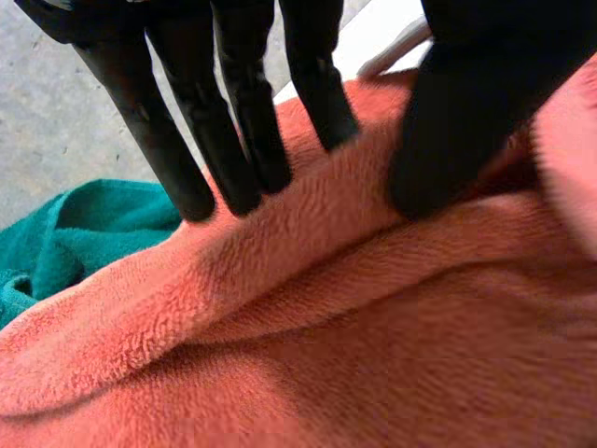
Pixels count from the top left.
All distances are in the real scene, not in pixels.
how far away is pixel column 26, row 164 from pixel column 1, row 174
30 millimeters.
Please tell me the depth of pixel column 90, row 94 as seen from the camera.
504 millimeters.
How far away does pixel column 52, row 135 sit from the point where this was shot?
491 millimeters.
